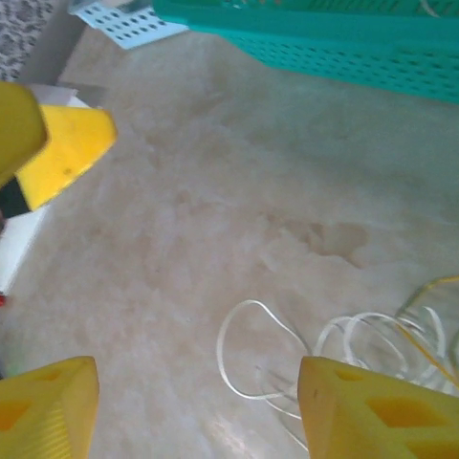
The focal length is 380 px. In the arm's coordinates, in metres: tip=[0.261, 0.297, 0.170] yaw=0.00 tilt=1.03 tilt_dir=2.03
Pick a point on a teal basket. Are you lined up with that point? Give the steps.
Teal basket: pixel (382, 43)
Spot straight below the gripper: (366, 389)
Error right in the image: about 0.057 m
Error up in the image: about 0.128 m
Image right, in the arm's axes = (cos(yaw), sin(yaw)) = (cos(0.00), sin(0.00)) = (1.000, 0.000)
Image up, in the arm's axes = (-sin(yaw), cos(yaw)) = (0.000, 1.000)
Move = error right * image right + error up * image up = 0.057 * (1.000, 0.000) + 0.128 * (0.000, 1.000) = (0.057, 0.128) m
Target = tip + move = (0.261, 0.297) + (0.057, 0.128) = (0.318, 0.425) m
Distance to move = sqrt(0.057^2 + 0.128^2) = 0.140 m
Lined up (within 0.02 m)? 0.140 >= 0.02, so no
